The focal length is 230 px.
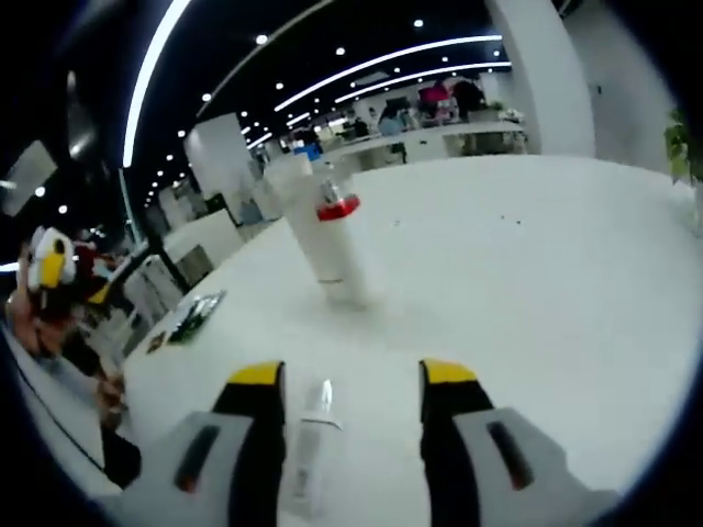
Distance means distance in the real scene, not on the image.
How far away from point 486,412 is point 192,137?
16.992 ft

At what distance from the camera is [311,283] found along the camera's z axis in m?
0.358

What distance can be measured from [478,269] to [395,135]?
311.5cm

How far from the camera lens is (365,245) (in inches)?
9.33

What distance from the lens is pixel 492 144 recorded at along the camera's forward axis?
2.291 m

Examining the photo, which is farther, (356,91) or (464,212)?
(356,91)

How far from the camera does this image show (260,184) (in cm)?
335.3

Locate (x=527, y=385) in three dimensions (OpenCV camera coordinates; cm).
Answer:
(14.0, 10.0, 12.4)

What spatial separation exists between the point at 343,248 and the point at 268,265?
0.301 metres

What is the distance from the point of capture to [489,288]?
0.228m

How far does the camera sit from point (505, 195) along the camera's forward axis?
15.64 inches

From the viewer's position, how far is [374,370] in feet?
0.645

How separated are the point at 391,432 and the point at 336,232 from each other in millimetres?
184

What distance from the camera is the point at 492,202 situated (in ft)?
1.278

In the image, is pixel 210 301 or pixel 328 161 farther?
pixel 328 161

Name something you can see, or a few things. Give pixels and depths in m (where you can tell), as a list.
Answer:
- upright white bottles (325, 226): 0.225 m
- skincare tube (309, 457)

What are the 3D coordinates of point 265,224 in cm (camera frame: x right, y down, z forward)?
(-148.0, -61.9, 364.4)

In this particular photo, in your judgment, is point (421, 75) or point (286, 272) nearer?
point (286, 272)
